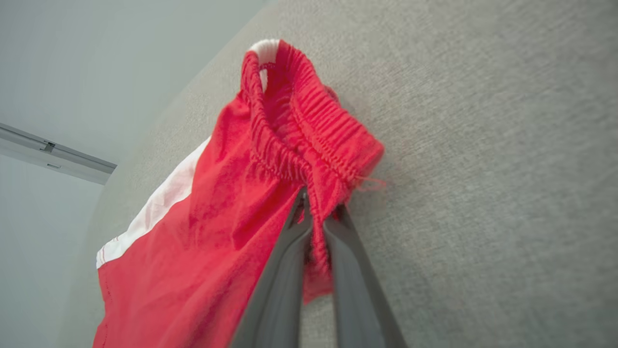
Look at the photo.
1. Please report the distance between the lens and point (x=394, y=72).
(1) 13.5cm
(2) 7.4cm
(1) 13.5cm
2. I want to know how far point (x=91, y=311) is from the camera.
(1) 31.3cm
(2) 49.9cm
(1) 31.3cm
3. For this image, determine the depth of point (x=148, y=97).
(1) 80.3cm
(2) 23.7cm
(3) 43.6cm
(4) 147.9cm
(1) 80.3cm
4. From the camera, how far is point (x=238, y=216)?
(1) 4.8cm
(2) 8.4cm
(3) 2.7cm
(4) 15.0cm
(4) 15.0cm
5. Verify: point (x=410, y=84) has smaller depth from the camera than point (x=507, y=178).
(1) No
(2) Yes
(1) No
